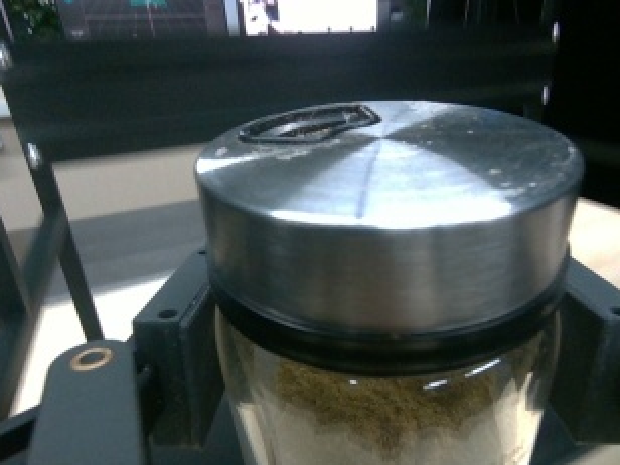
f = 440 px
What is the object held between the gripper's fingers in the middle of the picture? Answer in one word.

Jar

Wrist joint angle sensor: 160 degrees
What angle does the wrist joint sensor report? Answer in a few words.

160 degrees

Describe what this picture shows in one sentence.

A black gripper is holding a glass container with a shiny metal lid and brown powder inside, with a dark frame and lit screens behind it.

Distance of the jar at column 385, row 294 from the lens? Round it. Say it as you would aloud.

two inches

Is the distance from the camera to pixel column 502, row 168 smaller than the distance from the camera to pixel column 200, row 95?

yes

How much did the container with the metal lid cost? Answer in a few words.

Can't tell from the photo.

